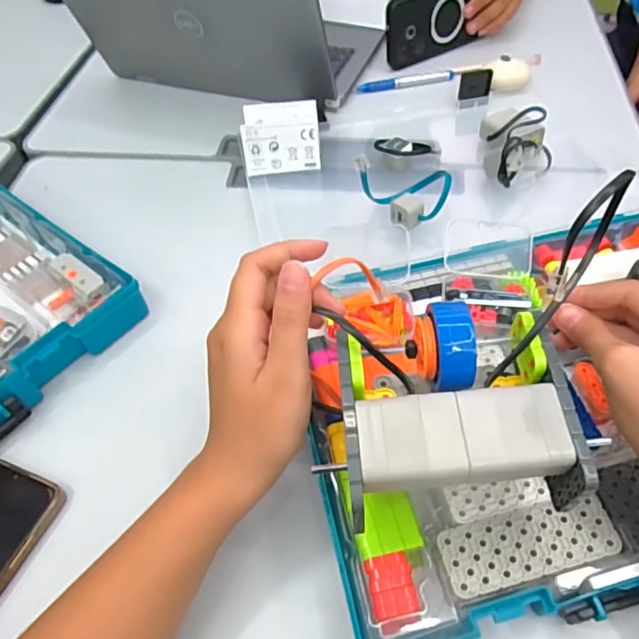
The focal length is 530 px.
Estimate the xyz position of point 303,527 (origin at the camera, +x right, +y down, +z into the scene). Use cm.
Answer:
(-1.0, 13.8, 34.4)

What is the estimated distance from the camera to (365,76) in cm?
66.2

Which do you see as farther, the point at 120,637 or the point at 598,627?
the point at 598,627

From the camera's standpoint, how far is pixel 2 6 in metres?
1.307

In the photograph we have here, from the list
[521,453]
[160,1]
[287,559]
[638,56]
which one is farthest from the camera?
[638,56]

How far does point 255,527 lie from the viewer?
347 millimetres

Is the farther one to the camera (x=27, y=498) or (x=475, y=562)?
(x=27, y=498)

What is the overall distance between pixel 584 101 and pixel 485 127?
0.157m

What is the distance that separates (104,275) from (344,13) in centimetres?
56.3

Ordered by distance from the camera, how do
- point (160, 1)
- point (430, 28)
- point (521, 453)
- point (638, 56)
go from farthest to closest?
point (638, 56), point (430, 28), point (160, 1), point (521, 453)

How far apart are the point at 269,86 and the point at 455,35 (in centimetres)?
25.7

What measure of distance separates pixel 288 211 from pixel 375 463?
33.4cm

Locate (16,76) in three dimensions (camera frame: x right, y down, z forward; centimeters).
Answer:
(-73.5, -58.8, 138.4)

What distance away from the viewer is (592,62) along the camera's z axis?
0.649 m

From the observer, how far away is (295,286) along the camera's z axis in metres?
0.273

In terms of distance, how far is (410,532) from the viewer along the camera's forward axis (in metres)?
0.302

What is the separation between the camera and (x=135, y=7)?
56.2 centimetres

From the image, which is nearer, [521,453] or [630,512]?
[521,453]

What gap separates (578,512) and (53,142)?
0.635 metres

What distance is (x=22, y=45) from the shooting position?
4.509 feet

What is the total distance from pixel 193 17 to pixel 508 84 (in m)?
0.351

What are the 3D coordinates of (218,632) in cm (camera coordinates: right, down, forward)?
(-6.0, 18.8, 31.2)

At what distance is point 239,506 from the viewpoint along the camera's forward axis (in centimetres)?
27.9
